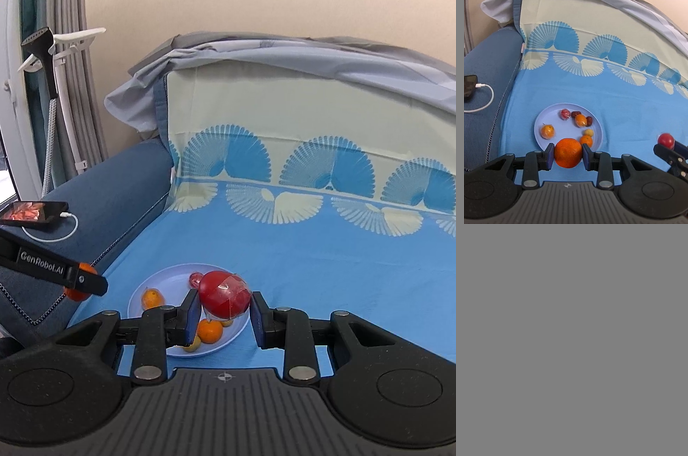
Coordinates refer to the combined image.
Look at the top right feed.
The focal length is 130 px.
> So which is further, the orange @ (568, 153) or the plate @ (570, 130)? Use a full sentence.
Of the pair the orange @ (568, 153) and the plate @ (570, 130), the one farther out is the plate.
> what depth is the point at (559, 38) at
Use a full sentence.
The point at (559, 38) is at a depth of 57.3 centimetres.
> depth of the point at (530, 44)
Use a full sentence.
The z-distance from the camera to the point at (530, 44) is 55.5 centimetres.
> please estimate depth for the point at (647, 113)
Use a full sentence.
From the look of it, the point at (647, 113) is 52.8 centimetres from the camera.
